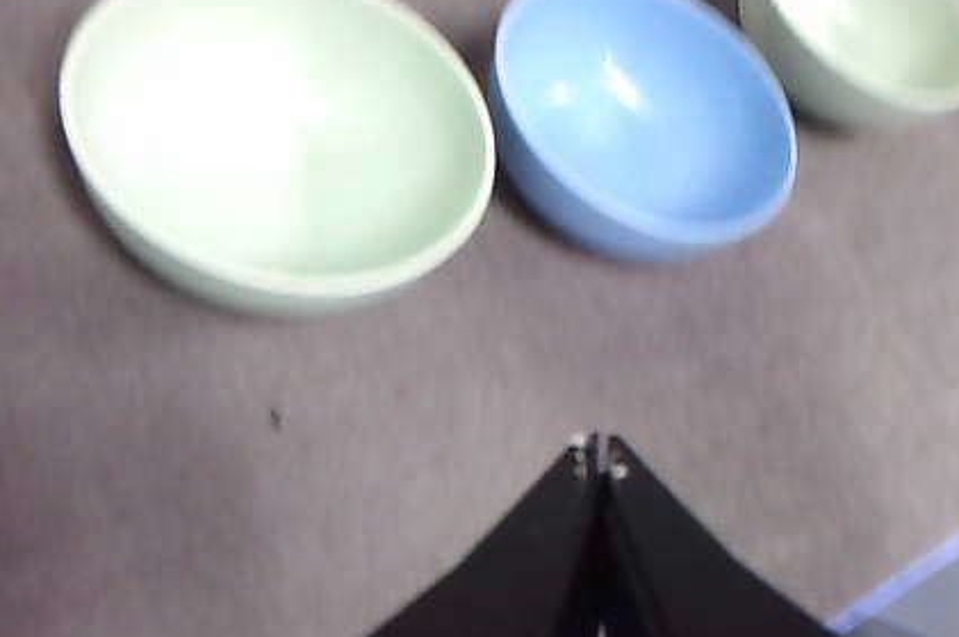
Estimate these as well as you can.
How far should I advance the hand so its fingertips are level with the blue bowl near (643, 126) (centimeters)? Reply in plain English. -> The blue bowl near (643, 126) lies ahead of the gripper tips, along the gripper axis, by 35.5 cm.
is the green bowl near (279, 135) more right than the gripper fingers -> no
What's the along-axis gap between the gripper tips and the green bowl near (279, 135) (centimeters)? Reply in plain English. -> Counting only the direction the gripper points, the green bowl near (279, 135) is ahead of the jaw tips by 27.2 cm.
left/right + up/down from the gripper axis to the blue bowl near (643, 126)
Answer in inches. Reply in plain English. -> The sideways and vertical offset from the gripper's axis to the blue bowl near (643, 126) is 0.8 in to the right and 1.4 in down.
